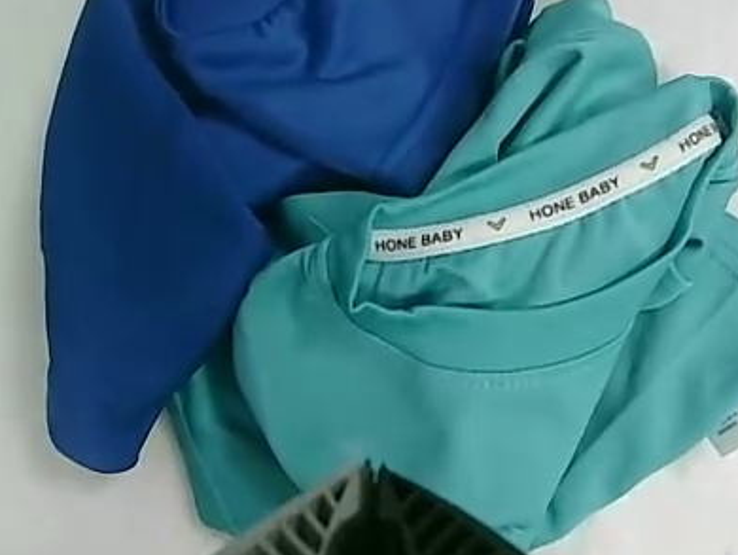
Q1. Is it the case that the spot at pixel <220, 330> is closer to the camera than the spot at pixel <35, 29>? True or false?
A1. True

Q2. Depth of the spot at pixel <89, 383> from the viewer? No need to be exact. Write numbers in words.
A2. Two hundred ninety-six millimetres

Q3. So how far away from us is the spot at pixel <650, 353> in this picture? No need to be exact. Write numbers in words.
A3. Two hundred seventy-six millimetres

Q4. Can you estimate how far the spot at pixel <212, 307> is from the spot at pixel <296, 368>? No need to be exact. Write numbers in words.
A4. Thirty-five millimetres

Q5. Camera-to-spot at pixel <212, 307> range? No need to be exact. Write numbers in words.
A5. Two hundred eighty-five millimetres

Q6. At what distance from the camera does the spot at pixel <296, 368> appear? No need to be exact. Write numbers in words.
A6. Two hundred seventy-six millimetres

